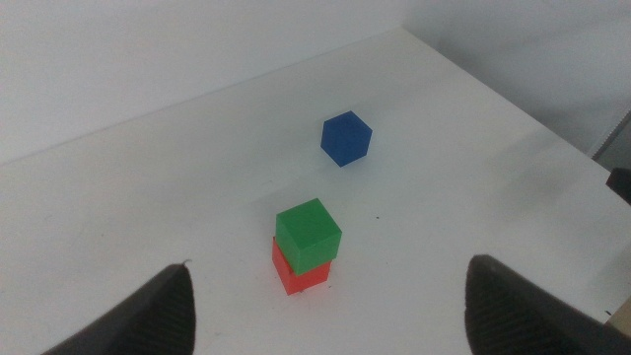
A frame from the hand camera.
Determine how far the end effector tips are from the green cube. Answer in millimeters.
About 328 millimetres straight-line.
